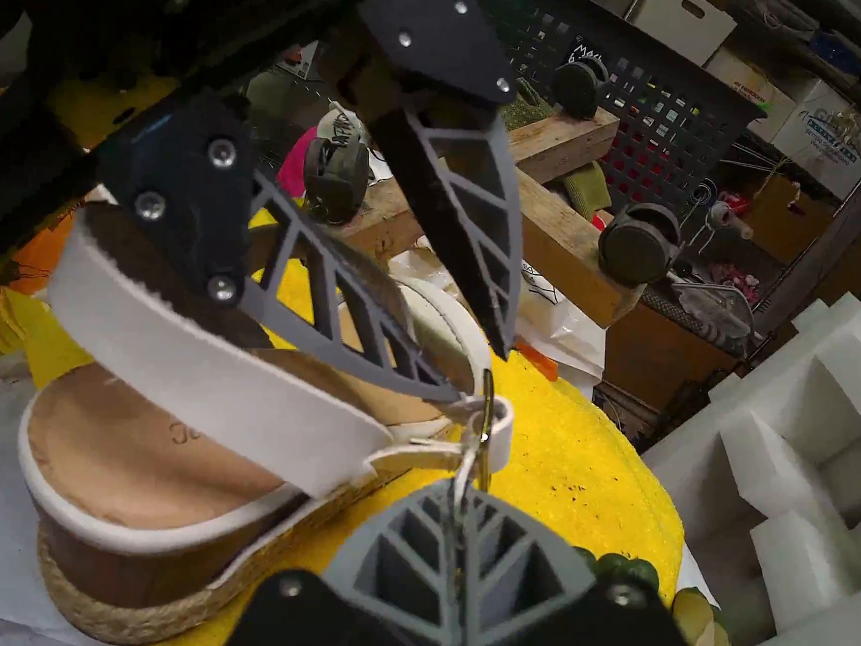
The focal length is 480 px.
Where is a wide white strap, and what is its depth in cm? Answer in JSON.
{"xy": [245, 403], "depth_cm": 9.3}
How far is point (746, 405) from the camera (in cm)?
99.5
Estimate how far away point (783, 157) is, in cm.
175.0
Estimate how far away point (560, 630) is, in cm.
6.3
